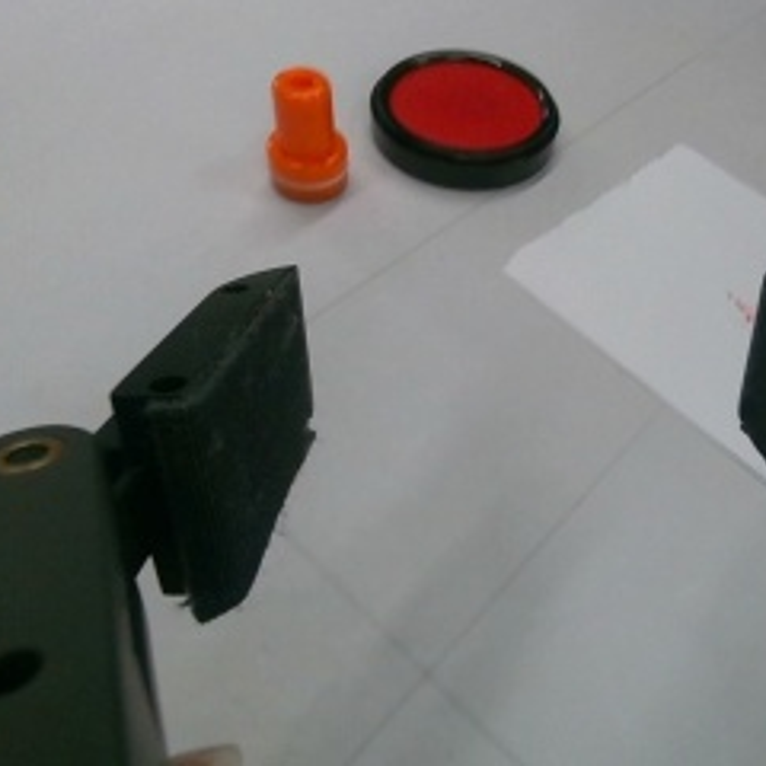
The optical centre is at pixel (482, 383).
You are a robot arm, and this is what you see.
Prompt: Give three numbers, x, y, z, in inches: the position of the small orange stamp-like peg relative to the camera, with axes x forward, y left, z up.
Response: (8.4, 2.2, 2.9)

